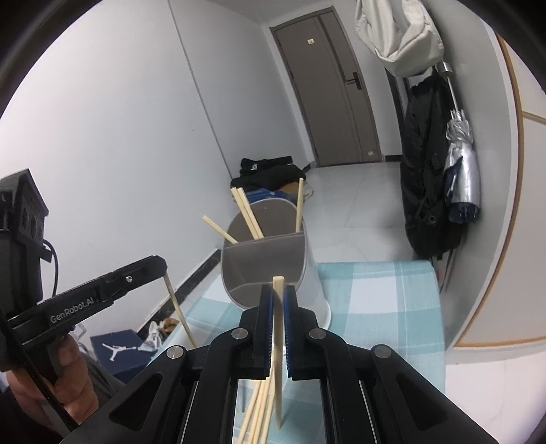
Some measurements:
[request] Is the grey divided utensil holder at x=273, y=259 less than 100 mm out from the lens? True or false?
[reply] false
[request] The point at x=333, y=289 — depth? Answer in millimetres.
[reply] 335 mm
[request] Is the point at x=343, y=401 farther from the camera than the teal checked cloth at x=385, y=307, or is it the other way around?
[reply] the teal checked cloth at x=385, y=307
